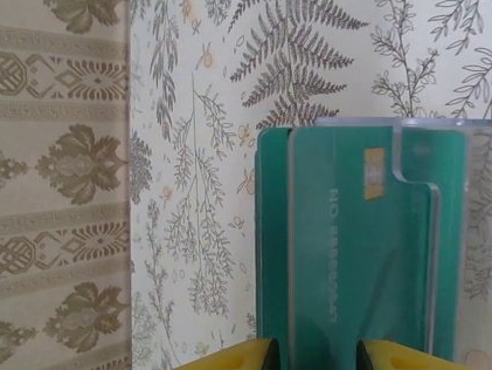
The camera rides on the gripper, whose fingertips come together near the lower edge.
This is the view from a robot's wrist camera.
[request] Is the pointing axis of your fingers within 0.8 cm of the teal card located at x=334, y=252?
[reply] No.
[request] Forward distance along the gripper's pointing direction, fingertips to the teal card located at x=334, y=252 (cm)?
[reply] About 1.1 cm along the axis.
